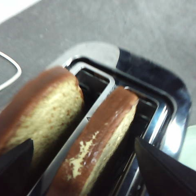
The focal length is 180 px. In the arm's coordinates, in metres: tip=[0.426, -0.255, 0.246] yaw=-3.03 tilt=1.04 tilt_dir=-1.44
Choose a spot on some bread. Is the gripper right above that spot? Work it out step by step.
Bread: pixel (100, 140)
Going straight down, the gripper lands at: (86, 142)
Offset right in the image ≈ 0.009 m
Offset up in the image ≈ -0.002 m
Image right, in the arm's axes = (cos(yaw), sin(yaw)) = (cos(-3.03), sin(-3.03)) = (-0.994, -0.111)
Image up, in the arm's axes = (-sin(yaw), cos(yaw)) = (0.111, -0.994)
Move = offset right × image right + offset up × image up = 0.009 × (-0.994, -0.111) + (-0.002) × (0.111, -0.994) = (-0.009, 0.001) m
New position = tip + move = (0.426, -0.255) + (-0.009, 0.001) = (0.417, -0.254) m
Distance to move = √((-0.009)² + 0.001²) = 0.009 m
Lined up (within 0.02 m)? 0.009 < 0.02, so yes
